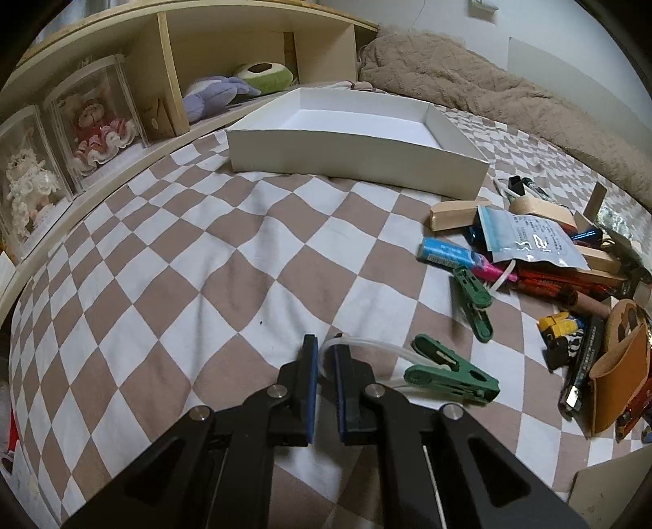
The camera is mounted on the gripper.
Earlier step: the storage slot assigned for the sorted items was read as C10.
the spot at pixel 435,276 vs the green clothes peg at pixel 452,377, which is further away
=> spot at pixel 435,276
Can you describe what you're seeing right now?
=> I see a bed with a brown and white checked cover, holding an open white box and a pile of small items, with my black gripper in front and a wooden shelf of toys and dolls along the side.
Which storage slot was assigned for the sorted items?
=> The sorted items were assigned to slot C10.
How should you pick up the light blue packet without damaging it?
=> Pinch it gently by an edge.
So how far away from us is the empty white box at pixel 355,153 in this picture? Give it in centimetres. A rough figure will do. Just the number.
=> 21
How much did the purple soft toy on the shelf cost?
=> I can't tell its price from a photo.
